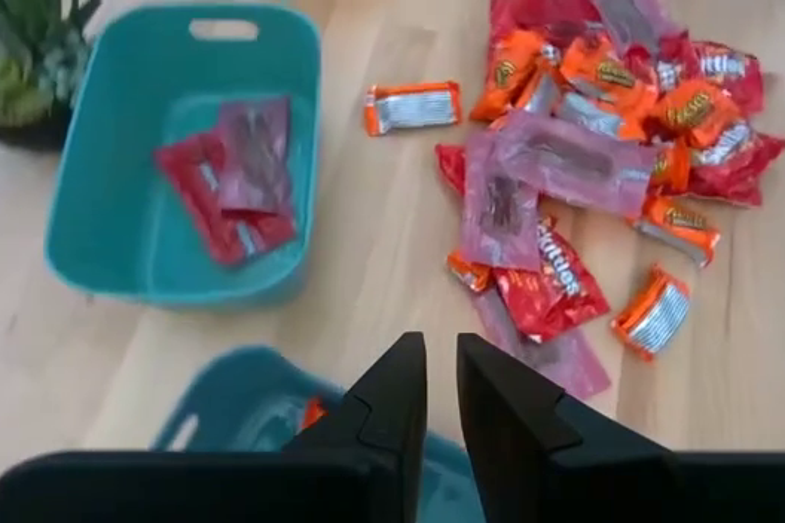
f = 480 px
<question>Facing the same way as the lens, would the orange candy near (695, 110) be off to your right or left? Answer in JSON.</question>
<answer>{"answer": "right"}</answer>
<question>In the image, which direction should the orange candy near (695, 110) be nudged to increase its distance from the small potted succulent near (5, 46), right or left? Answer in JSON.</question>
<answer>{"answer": "right"}</answer>
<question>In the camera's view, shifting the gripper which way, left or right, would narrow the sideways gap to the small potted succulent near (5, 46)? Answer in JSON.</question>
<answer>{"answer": "left"}</answer>
